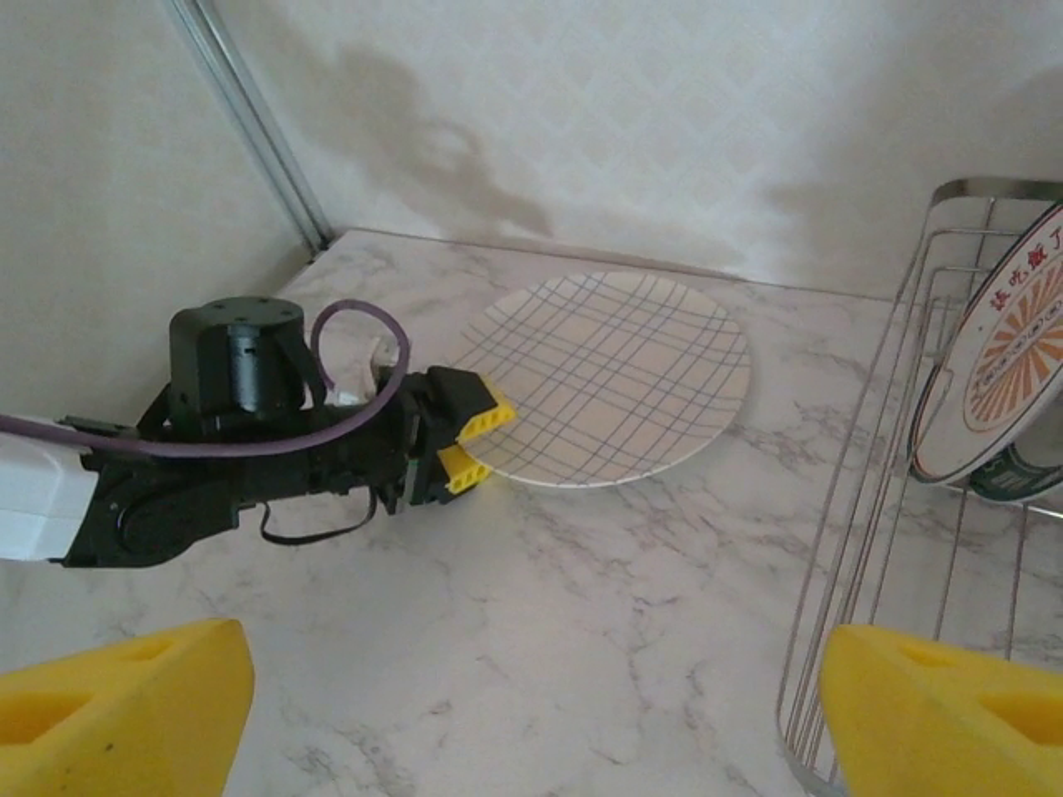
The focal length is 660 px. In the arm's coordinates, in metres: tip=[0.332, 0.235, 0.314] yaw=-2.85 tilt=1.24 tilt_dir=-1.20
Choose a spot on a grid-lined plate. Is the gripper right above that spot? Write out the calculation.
Grid-lined plate: at (607, 379)
Spot straight below the gripper: below the image
Offset right in the image ≈ -0.007 m
Offset up in the image ≈ 0.349 m
Image right, in the arm's axes = (cos(yaw), sin(yaw)) = (cos(-2.85), sin(-2.85)) = (-0.958, -0.287)
Image up, in the arm's axes = (-sin(yaw), cos(yaw)) = (0.287, -0.958)
Move = offset right * image right + offset up * image up = -0.007 * (-0.958, -0.287) + 0.349 * (0.287, -0.958) = (0.107, -0.332) m
New position = tip + move = (0.332, 0.235) + (0.107, -0.332) = (0.439, -0.097) m
Distance to move = sqrt(0.107^2 + (-0.332)^2) = 0.349 m
Lined up (within 0.02 m)? 0.349 >= 0.02, so no
